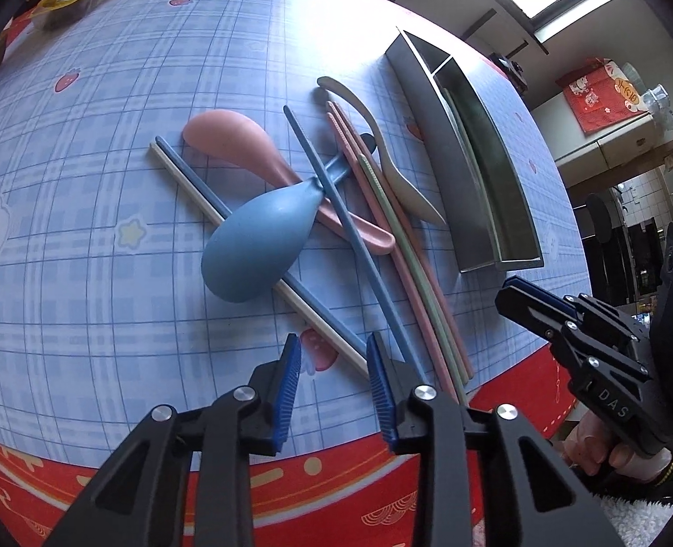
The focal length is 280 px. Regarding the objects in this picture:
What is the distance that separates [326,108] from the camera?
0.602 feet

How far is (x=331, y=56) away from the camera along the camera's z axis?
204mm

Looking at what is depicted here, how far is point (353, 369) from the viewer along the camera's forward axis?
149 millimetres

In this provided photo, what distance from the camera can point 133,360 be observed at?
0.332 ft

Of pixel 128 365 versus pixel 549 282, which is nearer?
pixel 128 365

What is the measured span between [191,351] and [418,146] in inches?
9.05

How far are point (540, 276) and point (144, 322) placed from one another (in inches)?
15.23

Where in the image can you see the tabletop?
[89, 265]

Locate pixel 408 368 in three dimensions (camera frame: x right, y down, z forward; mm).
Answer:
(26, 35, 95)

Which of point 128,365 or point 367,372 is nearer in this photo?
point 128,365

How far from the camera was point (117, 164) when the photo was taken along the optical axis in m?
0.112

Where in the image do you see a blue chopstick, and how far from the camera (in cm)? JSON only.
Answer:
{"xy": [200, 185], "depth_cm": 13.2}

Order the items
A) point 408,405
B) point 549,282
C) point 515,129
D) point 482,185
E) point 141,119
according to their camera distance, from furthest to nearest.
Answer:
point 515,129, point 549,282, point 482,185, point 141,119, point 408,405

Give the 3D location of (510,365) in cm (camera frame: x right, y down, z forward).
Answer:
(16.7, 8.8, 21.5)

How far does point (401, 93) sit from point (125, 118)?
0.807 ft

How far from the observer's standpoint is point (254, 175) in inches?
5.84

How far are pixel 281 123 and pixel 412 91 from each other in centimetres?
14.8

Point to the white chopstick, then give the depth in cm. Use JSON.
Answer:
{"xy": [334, 341], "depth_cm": 14.2}

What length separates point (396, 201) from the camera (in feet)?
0.562

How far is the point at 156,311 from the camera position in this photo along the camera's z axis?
11.2cm
